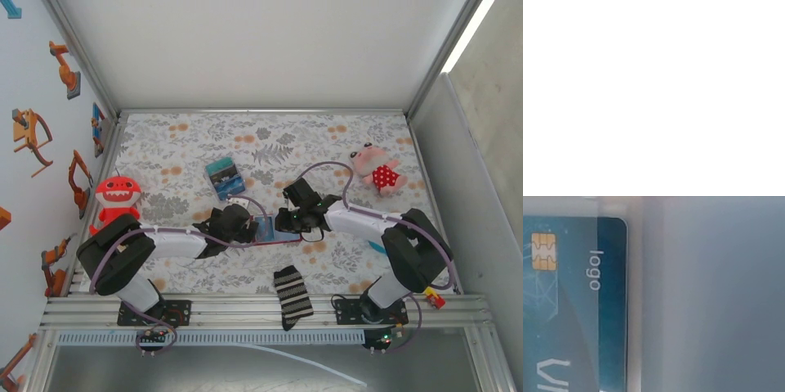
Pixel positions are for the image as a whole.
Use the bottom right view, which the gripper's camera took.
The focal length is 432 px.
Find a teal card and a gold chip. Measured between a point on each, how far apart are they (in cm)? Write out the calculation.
Teal card: at (547, 343), depth ≈ 13.5 cm
Gold chip: at (543, 251), depth ≈ 12.9 cm
Difference in the image plane ≈ 2.8 cm
Depth difference = 13.5 - 12.9 = 0.6 cm
Straight-line distance = √(difference in the image plane² + depth difference²) = √(2.8² + 0.6²) = 2.9 cm
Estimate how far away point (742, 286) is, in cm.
10.5
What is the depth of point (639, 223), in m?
0.114
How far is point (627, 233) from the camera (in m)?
0.116
